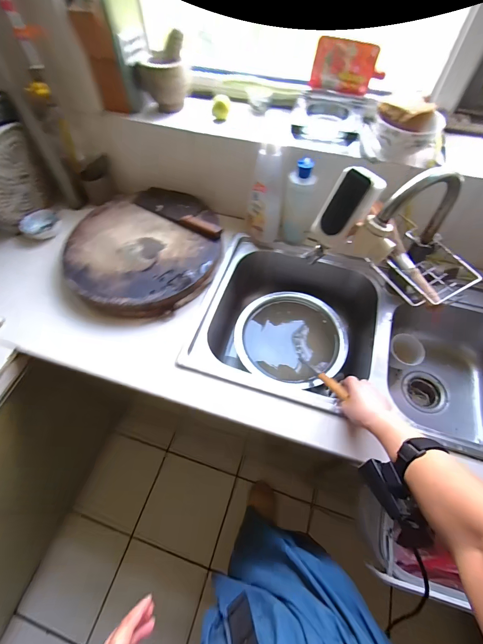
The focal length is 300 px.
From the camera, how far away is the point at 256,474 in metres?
1.185

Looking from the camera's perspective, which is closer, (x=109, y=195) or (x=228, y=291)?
(x=228, y=291)

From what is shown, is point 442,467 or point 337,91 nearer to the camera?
point 442,467

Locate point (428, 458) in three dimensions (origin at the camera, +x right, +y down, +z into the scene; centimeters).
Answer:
(22.5, 16.5, 35.9)

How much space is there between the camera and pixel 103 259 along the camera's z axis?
2.360 ft

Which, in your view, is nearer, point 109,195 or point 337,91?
point 337,91

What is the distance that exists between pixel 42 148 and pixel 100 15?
0.340 m

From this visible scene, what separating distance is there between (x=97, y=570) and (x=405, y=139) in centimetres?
154.2

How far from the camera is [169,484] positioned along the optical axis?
46.78 inches

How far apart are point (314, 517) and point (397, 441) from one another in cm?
92.1

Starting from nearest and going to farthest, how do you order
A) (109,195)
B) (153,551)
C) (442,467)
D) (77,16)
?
(442,467), (77,16), (109,195), (153,551)

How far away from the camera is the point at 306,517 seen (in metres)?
1.121

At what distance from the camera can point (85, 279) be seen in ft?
2.204

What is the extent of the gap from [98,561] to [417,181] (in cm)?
143.7

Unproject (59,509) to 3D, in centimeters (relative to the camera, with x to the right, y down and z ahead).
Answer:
(-65.7, 67.5, 108.0)

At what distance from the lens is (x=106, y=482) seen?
1.152 m

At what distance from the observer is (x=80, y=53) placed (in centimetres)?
66.3

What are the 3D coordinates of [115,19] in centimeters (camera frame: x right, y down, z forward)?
(-25.3, -60.9, 60.1)

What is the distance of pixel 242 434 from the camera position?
125.2 cm

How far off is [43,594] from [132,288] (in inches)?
43.65

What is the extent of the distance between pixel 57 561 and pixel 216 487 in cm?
58.3

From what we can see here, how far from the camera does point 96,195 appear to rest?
3.009 feet

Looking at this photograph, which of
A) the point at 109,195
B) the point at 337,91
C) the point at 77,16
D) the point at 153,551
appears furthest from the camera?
the point at 153,551
